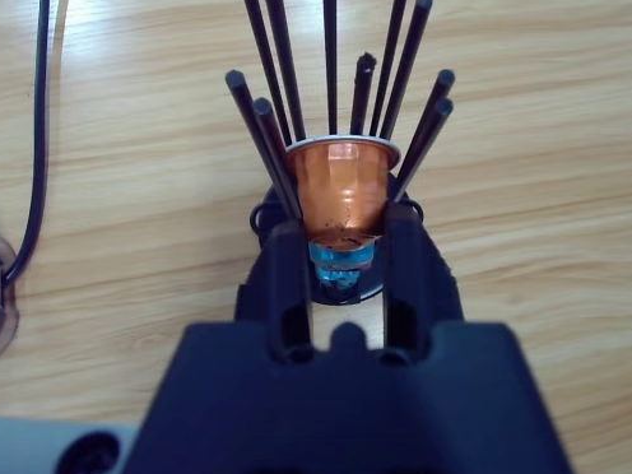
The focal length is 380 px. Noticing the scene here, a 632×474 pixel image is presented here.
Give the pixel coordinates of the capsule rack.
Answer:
[329,26]

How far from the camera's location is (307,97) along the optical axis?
0.964ft

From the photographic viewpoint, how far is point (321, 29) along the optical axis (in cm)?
30.6

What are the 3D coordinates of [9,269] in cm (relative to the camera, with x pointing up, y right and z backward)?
(-2.1, -20.1, -26.2)

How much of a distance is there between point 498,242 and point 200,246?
0.215 meters

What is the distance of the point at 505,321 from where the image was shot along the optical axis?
0.834ft

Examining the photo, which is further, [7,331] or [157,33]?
[157,33]

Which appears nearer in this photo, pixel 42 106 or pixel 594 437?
pixel 594 437

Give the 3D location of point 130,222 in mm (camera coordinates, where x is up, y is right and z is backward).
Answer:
(10, -129, -274)

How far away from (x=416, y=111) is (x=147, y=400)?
278mm

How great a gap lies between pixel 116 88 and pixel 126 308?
165 millimetres

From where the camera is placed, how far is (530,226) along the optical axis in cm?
27.2

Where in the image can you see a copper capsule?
(335, 181)

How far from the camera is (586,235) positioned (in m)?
0.271

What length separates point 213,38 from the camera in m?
0.305

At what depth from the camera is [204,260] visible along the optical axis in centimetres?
26.9

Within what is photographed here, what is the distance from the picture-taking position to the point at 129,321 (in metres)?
0.261

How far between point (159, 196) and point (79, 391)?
0.135 metres
